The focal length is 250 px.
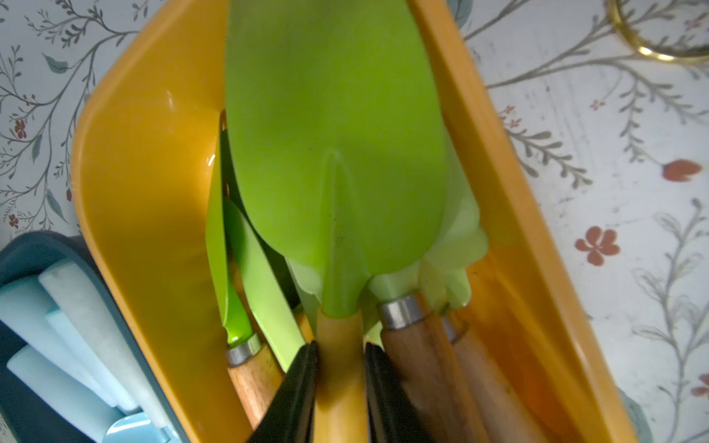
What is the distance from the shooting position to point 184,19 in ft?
0.276

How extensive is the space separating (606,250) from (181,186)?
0.220 meters

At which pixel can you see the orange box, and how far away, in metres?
(145,153), 0.122 metres

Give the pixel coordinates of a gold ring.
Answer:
(659, 50)

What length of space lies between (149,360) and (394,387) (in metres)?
0.113

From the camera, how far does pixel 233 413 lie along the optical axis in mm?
129

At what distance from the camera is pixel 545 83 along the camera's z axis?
111 mm

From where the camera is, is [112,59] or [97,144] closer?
[97,144]

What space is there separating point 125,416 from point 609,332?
294 mm

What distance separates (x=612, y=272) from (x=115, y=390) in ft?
0.967

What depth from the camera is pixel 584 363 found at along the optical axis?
66mm

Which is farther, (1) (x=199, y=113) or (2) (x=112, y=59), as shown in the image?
(2) (x=112, y=59)

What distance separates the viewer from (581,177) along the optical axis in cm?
11.3

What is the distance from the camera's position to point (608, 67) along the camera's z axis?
0.341ft

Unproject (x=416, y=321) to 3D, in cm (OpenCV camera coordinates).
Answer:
(2.3, 3.0, 7.7)

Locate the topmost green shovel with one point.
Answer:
(337,153)

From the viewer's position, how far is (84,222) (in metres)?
0.109

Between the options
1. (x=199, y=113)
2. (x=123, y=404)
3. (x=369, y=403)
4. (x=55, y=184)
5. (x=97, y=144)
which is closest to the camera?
(x=369, y=403)

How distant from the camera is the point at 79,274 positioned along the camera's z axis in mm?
124

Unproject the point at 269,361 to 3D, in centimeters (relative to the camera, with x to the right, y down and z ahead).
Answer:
(-3.8, 6.9, 12.7)
